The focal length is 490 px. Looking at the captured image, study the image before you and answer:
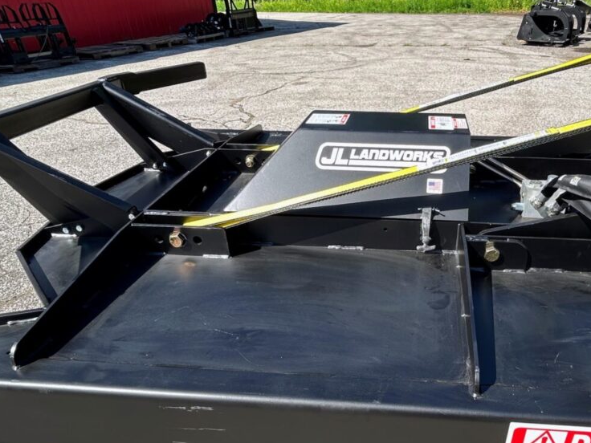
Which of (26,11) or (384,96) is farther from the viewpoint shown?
(26,11)

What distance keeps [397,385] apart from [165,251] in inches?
42.3

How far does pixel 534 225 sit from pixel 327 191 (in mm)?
678

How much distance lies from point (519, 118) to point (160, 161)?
15.2 feet

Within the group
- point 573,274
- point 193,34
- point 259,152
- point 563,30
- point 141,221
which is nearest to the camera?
point 573,274

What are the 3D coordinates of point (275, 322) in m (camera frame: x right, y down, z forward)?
(-0.05, 0.30, 1.46)

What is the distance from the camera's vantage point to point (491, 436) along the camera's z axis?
1.00 m

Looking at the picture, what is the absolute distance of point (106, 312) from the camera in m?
1.59

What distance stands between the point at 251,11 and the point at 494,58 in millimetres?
9387

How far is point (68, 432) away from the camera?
1.28 m

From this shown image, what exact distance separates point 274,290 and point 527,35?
13546 mm

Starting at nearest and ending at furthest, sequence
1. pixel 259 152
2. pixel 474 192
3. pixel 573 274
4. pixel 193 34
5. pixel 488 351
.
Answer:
pixel 488 351 < pixel 573 274 < pixel 474 192 < pixel 259 152 < pixel 193 34

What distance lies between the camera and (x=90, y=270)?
1.64 m

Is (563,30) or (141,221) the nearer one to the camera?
(141,221)

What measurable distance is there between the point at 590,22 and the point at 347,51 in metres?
8.23

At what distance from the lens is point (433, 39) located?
46.6 feet

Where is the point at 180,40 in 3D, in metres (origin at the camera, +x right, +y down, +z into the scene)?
(-2.82, -4.62, 14.48)

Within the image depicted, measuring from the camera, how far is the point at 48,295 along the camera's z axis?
1792mm

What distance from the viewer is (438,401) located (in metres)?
1.04

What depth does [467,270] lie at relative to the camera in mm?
1436

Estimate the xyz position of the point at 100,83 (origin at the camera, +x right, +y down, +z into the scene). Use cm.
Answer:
(-89, -63, 267)

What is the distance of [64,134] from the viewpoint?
632 cm

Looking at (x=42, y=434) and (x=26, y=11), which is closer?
(x=42, y=434)
